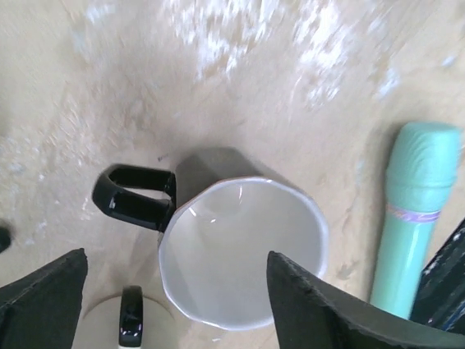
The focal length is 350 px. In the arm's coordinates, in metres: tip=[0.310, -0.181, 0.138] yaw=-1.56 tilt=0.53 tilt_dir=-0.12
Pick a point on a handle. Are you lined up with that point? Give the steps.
Handle: at (132, 297)
Where the gripper would land: (174, 241)
Offset right in the image ≈ -0.027 m
Offset up in the image ≈ -0.065 m
Image right, in the arm's axes = (cos(yaw), sin(yaw)) = (cos(-1.56), sin(-1.56)) = (0.011, -1.000)
Image up, in the arm's axes = (-sin(yaw), cos(yaw)) = (1.000, 0.011)
Move = offset right × image right + offset up × image up = -0.027 × (0.011, -1.000) + (-0.065) × (1.000, 0.011) = (-0.065, 0.026) m
New position = tip + move = (0.310, -0.181) + (-0.065, 0.026) = (0.245, -0.155) m
Length of the move = √((-0.065)² + 0.026²) = 0.070 m
Lined up (within 0.02 m)? 0.070 ≥ 0.02, so no
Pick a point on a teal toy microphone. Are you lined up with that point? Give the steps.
Teal toy microphone: at (423, 164)
Where the gripper would land: (174, 241)
Offset right in the image ≈ 0.175 m
Offset up in the image ≈ 0.019 m
Image right, in the arm's axes = (cos(yaw), sin(yaw)) = (cos(-1.56), sin(-1.56)) = (0.011, -1.000)
Image up, in the arm's axes = (-sin(yaw), cos(yaw)) = (1.000, 0.011)
Move = offset right × image right + offset up × image up = 0.175 × (0.011, -1.000) + 0.019 × (1.000, 0.011) = (0.021, -0.175) m
New position = tip + move = (0.310, -0.181) + (0.021, -0.175) = (0.331, -0.356) m
Length of the move = √(0.021² + (-0.175)²) = 0.176 m
Lined up (within 0.02 m)? 0.176 ≥ 0.02, so no
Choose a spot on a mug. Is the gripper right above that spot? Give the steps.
Mug: at (234, 213)
Where the gripper would land: (174, 241)
Offset right in the image ≈ 0.051 m
Offset up in the image ≈ -0.029 m, after correcting for the viewing angle (in raw pixels, the point is above the landing spot)
Image right, in the arm's axes = (cos(yaw), sin(yaw)) = (cos(-1.56), sin(-1.56)) = (0.011, -1.000)
Image up, in the arm's axes = (-sin(yaw), cos(yaw)) = (1.000, 0.011)
Move = offset right × image right + offset up × image up = 0.051 × (0.011, -1.000) + (-0.029) × (1.000, 0.011) = (-0.028, -0.051) m
New position = tip + move = (0.310, -0.181) + (-0.028, -0.051) = (0.282, -0.232) m
Length of the move = √((-0.028)² + (-0.051)²) = 0.058 m
Lined up (within 0.02 m)? 0.058 ≥ 0.02, so no
